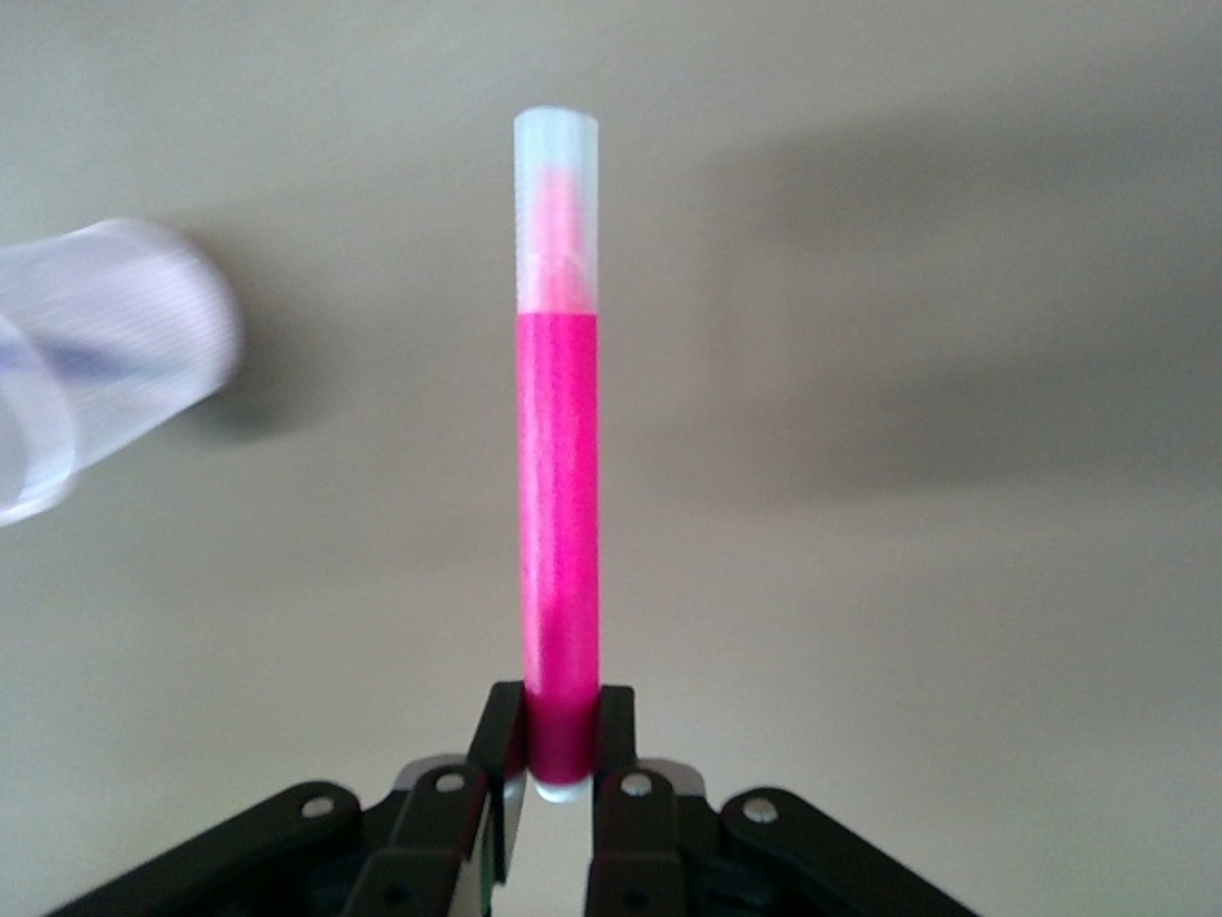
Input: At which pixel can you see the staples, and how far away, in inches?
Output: not in frame
